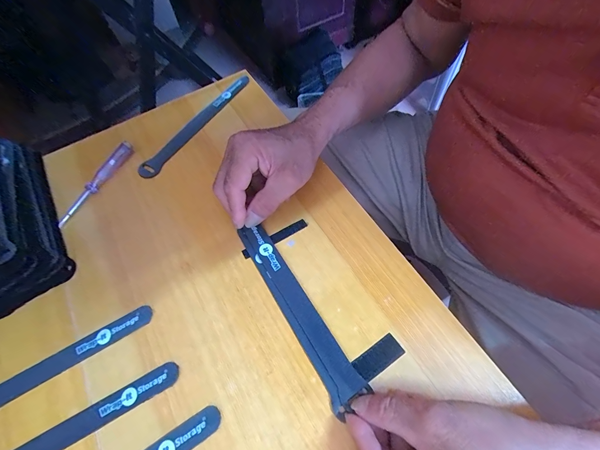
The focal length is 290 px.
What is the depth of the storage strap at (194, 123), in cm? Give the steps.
Edge pixels: (140, 177), (249, 79)
Physical size ≈ 18.7 cm
Size in the image = √((249 − 140)² + (177 − 79)²) = 147 px
Distance from the camera = focal length × physical size / size in the image = 290 × 18.7 / 147 = 36.9 cm
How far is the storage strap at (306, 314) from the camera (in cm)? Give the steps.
Edge pixels: (253, 228), (350, 410)
Physical size ≈ 18.8 cm
Size in the image = √((350 − 253)² + (410 − 228)²) = 206 px
Distance from the camera = focal length × physical size / size in the image = 290 × 18.8 / 206 = 26.5 cm
